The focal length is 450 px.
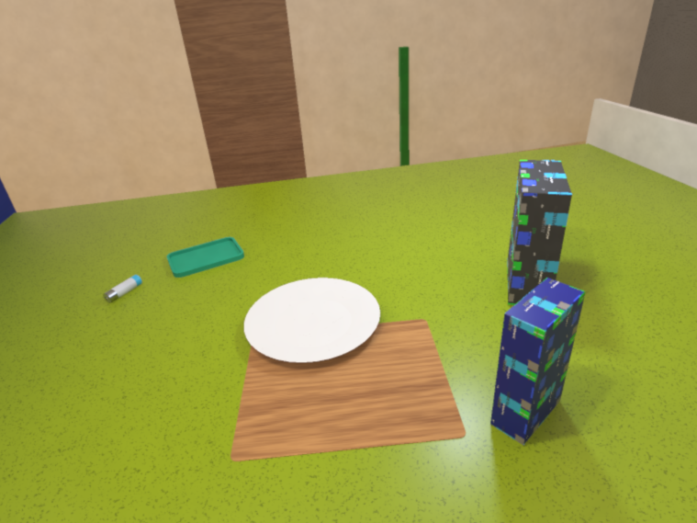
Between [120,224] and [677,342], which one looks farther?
[120,224]

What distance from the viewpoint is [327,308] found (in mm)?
761

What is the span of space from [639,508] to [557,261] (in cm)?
34.1

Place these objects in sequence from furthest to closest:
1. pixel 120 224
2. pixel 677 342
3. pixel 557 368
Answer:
1. pixel 120 224
2. pixel 677 342
3. pixel 557 368

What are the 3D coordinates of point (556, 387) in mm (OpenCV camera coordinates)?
(245, 149, 528)

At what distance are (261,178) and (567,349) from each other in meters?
1.550

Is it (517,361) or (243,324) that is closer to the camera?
(517,361)

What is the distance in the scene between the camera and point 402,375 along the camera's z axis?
24.43 inches

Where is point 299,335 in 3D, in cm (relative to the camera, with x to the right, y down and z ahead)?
(-7.7, 11.6, 70.5)

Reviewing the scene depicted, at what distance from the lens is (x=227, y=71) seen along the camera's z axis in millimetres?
1640

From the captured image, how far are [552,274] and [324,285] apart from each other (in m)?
0.377

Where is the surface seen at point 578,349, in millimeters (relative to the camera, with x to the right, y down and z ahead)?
(330, 127, 641)

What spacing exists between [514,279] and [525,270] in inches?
0.93

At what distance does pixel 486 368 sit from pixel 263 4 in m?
1.486

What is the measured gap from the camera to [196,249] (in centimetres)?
98.7

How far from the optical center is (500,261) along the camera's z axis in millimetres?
862

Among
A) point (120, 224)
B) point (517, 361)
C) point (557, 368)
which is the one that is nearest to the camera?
point (517, 361)

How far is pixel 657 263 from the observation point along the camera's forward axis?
819 mm

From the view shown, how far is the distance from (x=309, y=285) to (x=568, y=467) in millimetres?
482

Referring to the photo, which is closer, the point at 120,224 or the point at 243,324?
the point at 243,324

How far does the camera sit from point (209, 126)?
1.725m

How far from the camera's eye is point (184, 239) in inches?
41.03

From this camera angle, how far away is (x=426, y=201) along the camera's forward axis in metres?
1.135
